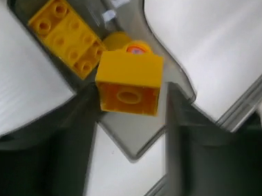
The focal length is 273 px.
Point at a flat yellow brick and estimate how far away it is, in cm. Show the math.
Pixel: (66, 34)
Edges: (51, 52), (85, 22)
Size in the image = sqrt((85 - 51)^2 + (52 - 22)^2) = 45 px
True size ≈ 3.3 cm
Depth = focal length * true size / size in the image = 273 * 3.3 / 45 = 20.0 cm
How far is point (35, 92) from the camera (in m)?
0.223
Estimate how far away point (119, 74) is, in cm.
13.5
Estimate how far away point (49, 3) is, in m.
0.187
